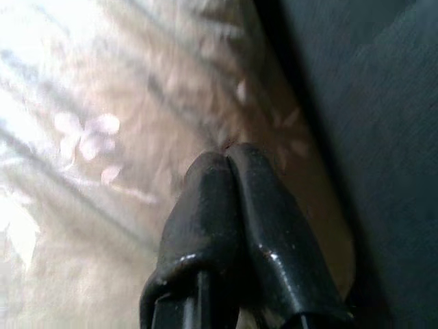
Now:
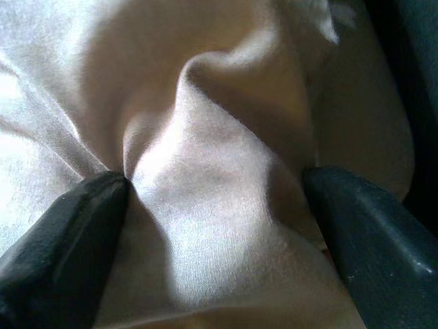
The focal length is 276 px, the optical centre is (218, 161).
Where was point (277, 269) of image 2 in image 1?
out of view
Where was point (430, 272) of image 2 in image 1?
on the gripper
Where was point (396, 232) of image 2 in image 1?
on the gripper
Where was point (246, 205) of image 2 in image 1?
out of view
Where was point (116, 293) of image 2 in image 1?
out of view
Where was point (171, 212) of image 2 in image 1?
out of view
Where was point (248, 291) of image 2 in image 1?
out of view
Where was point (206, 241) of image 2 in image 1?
out of view
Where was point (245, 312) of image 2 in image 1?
out of view
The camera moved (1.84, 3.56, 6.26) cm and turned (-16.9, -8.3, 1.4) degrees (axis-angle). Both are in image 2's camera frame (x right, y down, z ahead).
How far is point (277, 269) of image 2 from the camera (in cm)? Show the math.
Same point in image 1: out of view, so can't triangulate
Depth by eye ≈ 7.2 cm
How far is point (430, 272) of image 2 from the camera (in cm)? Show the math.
Same point in image 1: it moves with the camera, so can't triangulate
Depth by eye ≈ 5.1 cm
